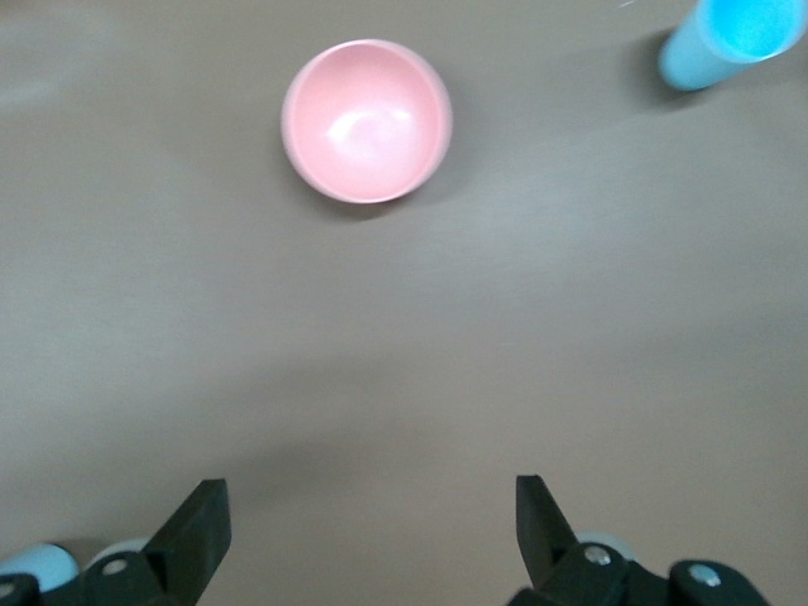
Operator: Say whether the blue cup located at [716, 47] is left of the gripper. (Y/N)
Robot: N
Operator: Find the gripper-frame vertical offset from the pointing axis to the blue cup located at [716, 47]. Answer in cm.
Robot: From the hand camera's perspective, the blue cup located at [716, 47] is offset from the gripper centerline by 23.7 centimetres up.
Operator: Measured only along the gripper's pointing direction, how far away from the fingertips is the blue cup located at [716, 47] (cm)?
Robot: In the pointing direction, the distance still to close between the jaws and the blue cup located at [716, 47] is 24.6 centimetres.
